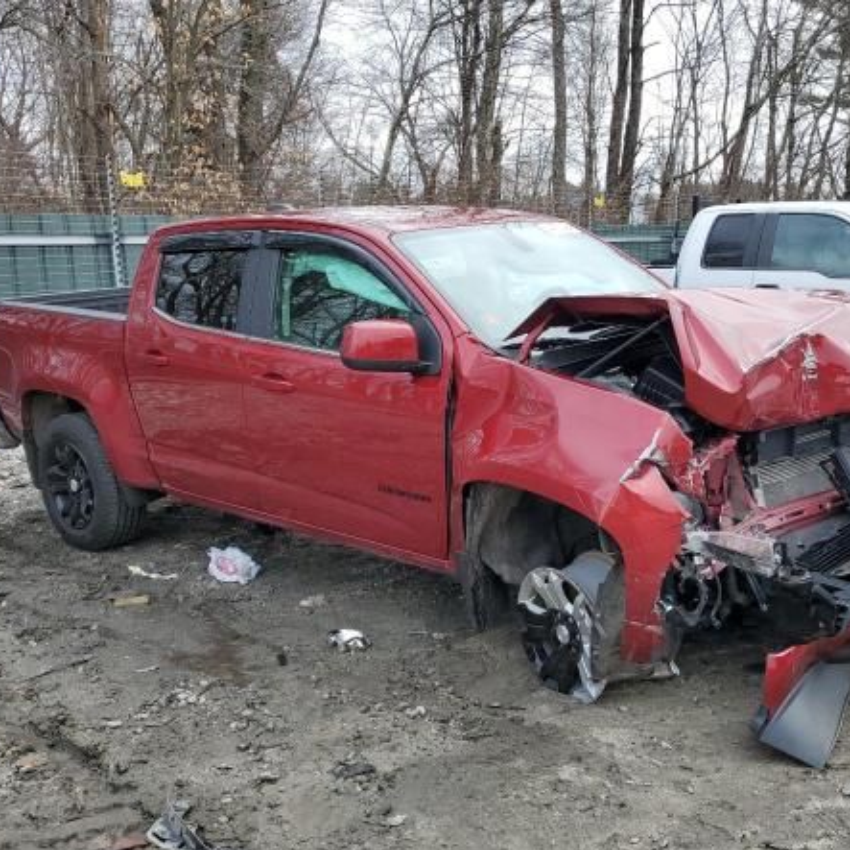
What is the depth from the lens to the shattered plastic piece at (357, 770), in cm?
358.0
